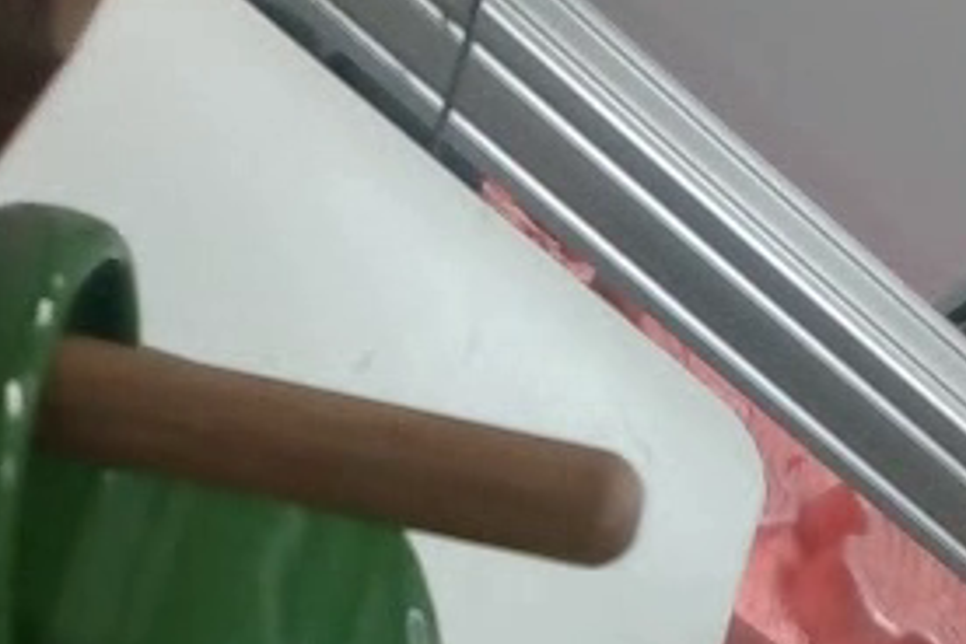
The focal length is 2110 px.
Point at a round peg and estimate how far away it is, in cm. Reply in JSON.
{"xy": [337, 453], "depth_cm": 15.7}
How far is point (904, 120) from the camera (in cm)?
105.5
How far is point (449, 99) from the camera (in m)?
0.848
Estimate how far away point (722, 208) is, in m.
0.900
